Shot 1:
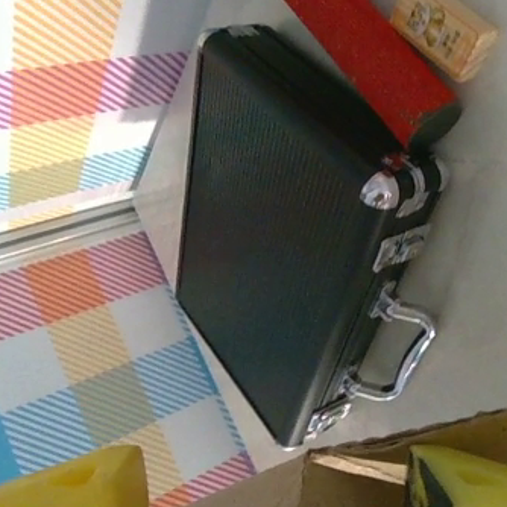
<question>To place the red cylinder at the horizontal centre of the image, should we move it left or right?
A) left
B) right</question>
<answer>A)</answer>
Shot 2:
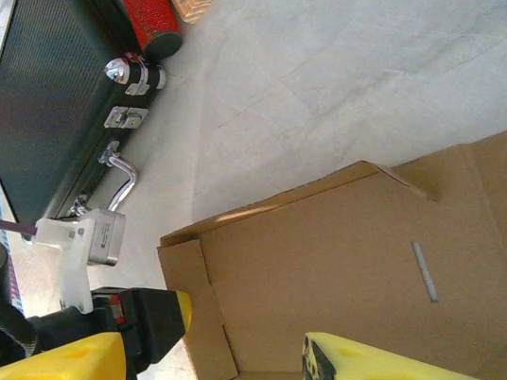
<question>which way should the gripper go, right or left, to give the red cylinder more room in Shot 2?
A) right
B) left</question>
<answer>A)</answer>
